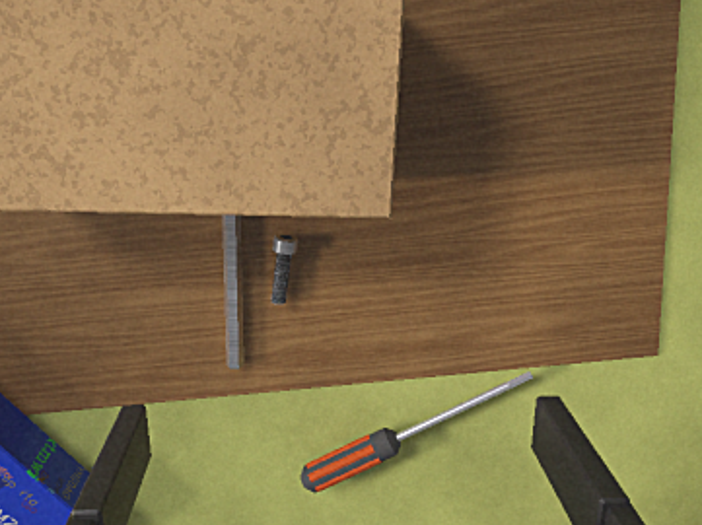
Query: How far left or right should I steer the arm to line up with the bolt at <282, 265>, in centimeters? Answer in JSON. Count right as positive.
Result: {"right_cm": -1.6}
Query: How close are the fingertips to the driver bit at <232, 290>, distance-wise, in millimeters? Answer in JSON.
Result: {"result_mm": 118}
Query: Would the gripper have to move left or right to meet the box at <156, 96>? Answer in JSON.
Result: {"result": "left"}
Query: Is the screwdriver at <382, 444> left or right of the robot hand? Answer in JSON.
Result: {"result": "right"}
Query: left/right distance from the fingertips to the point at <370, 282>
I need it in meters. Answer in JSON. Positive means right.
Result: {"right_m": 0.018}
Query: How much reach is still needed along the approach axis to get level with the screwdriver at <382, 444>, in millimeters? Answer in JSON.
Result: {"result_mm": 105}
